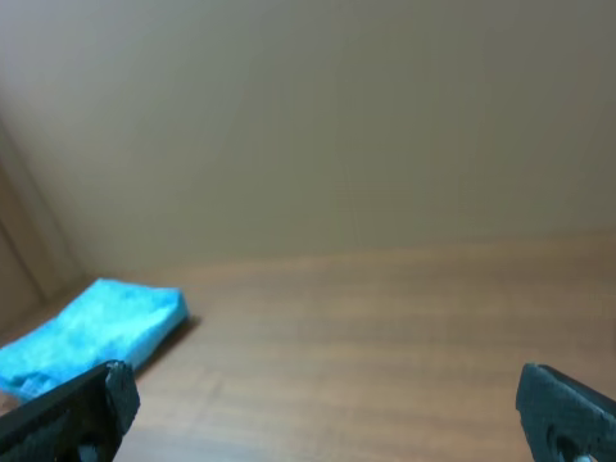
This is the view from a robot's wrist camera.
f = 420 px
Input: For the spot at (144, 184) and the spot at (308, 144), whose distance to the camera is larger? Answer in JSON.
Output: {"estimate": "spot at (144, 184)"}
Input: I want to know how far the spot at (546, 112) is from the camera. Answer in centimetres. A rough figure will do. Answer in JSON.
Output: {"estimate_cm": 49}
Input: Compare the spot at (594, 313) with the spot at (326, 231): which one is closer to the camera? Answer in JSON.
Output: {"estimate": "spot at (594, 313)"}
